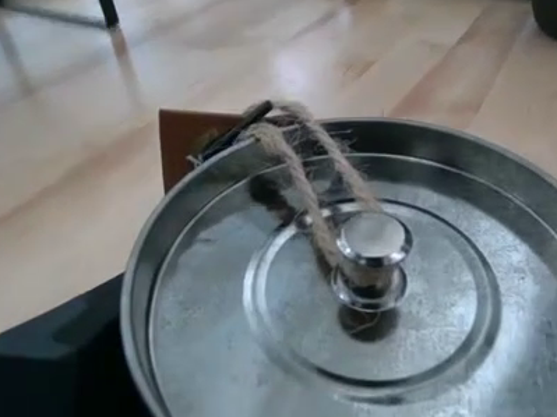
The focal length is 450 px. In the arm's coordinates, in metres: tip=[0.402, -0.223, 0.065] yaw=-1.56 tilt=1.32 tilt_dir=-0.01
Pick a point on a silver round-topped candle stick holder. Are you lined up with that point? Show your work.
Silver round-topped candle stick holder: pixel (380, 278)
Where the gripper would land if lowered vertically: (362, 261)
Error right in the picture ≈ 0.001 m
Error up in the picture ≈ -0.020 m
Picture right, in the arm's axes = (cos(yaw), sin(yaw)) = (cos(-1.56), sin(-1.56)) = (0.011, -1.000)
Picture up, in the arm's axes = (-sin(yaw), cos(yaw)) = (1.000, 0.011)
Move = error right × picture right + error up × picture up = 0.001 × (0.011, -1.000) + (-0.020) × (1.000, 0.011) = (-0.020, -0.001) m
Target = tip + move = (0.402, -0.223) + (-0.020, -0.001) = (0.382, -0.224) m
Distance to move = √((-0.020)² + (-0.001)²) = 0.02002 m
Lined up (within 0.02 m)? 0.02002 ≥ 0.02, so no
